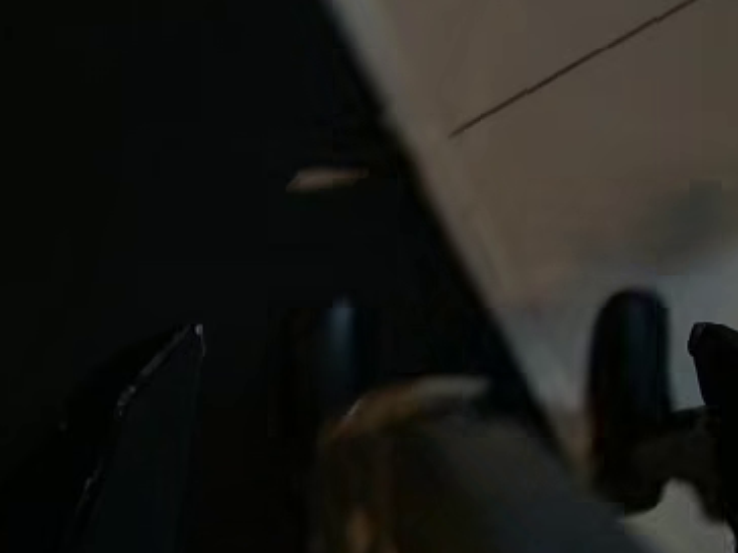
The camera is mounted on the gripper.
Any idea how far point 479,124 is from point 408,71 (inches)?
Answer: 2.8 inches.
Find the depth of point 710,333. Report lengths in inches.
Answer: 4.1 inches.
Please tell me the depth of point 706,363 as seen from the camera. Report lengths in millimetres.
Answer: 105 millimetres.
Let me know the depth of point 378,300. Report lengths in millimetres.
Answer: 644 millimetres.
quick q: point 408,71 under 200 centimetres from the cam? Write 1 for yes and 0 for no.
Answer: 1
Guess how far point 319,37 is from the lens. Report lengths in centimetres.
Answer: 62.5 centimetres.
